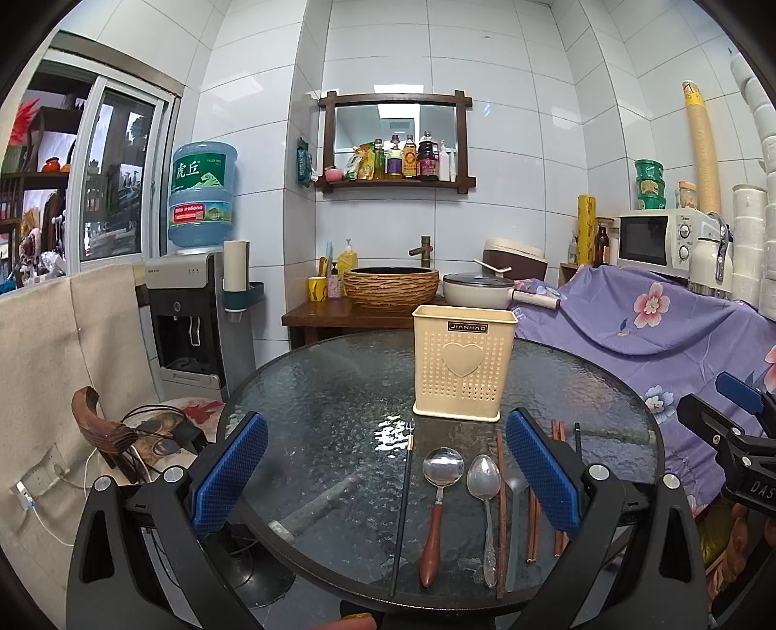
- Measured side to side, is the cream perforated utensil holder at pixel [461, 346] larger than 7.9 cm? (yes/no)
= yes
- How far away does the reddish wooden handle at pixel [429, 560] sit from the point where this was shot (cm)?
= 19.0
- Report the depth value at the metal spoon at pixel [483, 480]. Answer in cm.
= 27.6
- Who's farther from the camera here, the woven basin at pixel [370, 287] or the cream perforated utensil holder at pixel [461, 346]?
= woven basin
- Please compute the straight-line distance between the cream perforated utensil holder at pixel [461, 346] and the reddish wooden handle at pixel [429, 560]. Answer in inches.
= 10.7
